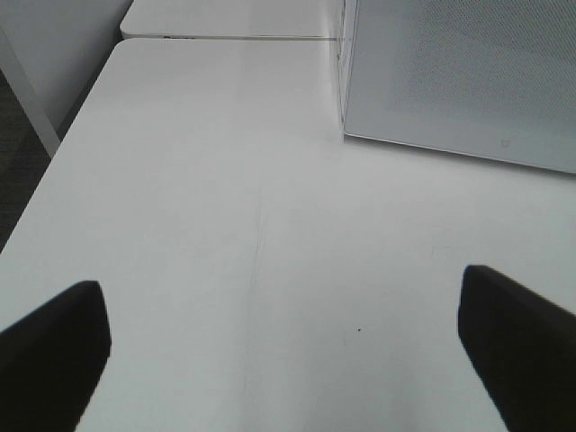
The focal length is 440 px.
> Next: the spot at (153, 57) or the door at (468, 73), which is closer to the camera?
door at (468, 73)
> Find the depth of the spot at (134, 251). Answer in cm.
44.5
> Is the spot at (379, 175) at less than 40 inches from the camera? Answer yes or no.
Yes.
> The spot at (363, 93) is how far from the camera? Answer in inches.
19.2
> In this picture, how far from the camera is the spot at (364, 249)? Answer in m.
0.443
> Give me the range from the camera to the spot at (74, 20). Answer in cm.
64.0
